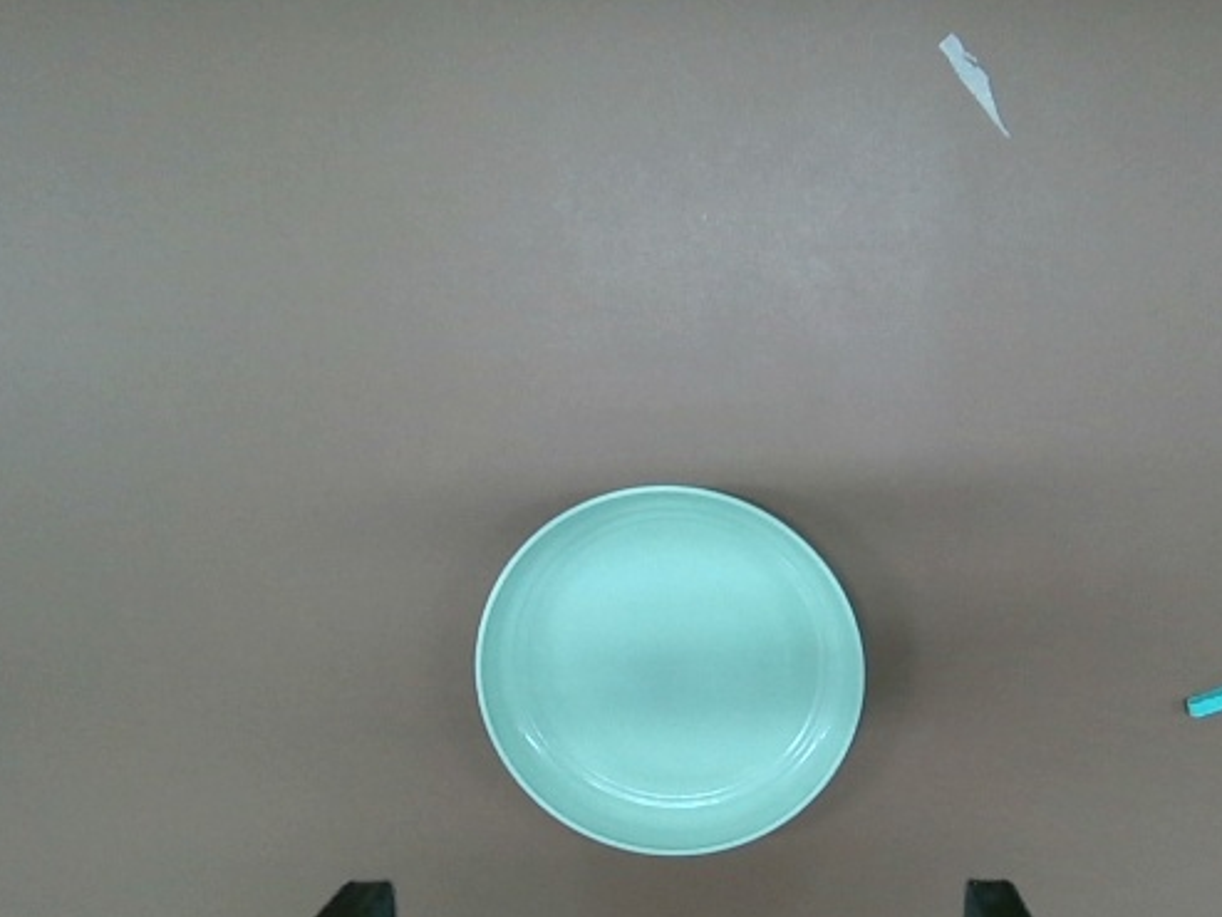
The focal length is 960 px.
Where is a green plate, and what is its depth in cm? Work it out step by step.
Position in the image: (668, 638)
Edge pixels: (477, 670), (863, 670)
Size in the image = 863 − 477 = 386 px
Real size ≈ 19.8 cm
Depth = focal length × real size ÷ size in the image = 960 × 19.8 ÷ 386 = 49.2 cm
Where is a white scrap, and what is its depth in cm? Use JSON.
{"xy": [965, 63], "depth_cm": 45.3}
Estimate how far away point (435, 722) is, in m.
0.526
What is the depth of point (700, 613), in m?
0.506
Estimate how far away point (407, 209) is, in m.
0.474
